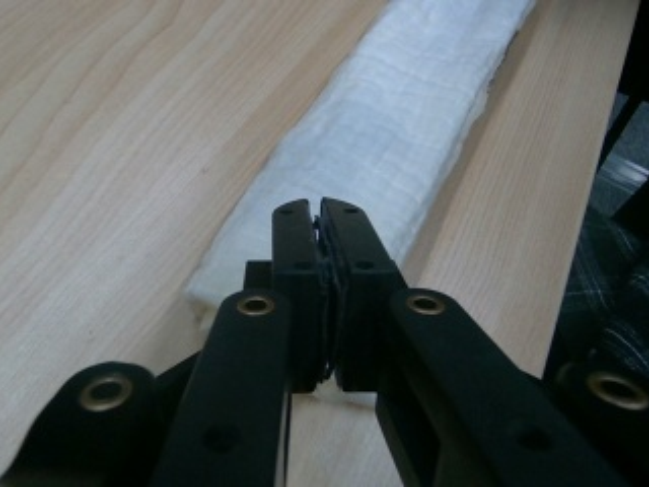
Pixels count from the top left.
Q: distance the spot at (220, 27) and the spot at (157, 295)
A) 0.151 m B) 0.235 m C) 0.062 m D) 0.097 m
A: A) 0.151 m
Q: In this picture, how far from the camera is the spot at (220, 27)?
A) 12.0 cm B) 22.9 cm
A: B) 22.9 cm
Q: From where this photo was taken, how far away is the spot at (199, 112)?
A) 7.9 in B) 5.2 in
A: A) 7.9 in
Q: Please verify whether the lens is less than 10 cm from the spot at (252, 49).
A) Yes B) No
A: B) No
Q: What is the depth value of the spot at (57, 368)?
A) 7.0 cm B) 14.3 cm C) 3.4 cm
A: B) 14.3 cm
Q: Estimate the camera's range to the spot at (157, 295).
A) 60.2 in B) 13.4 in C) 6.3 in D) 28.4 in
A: C) 6.3 in
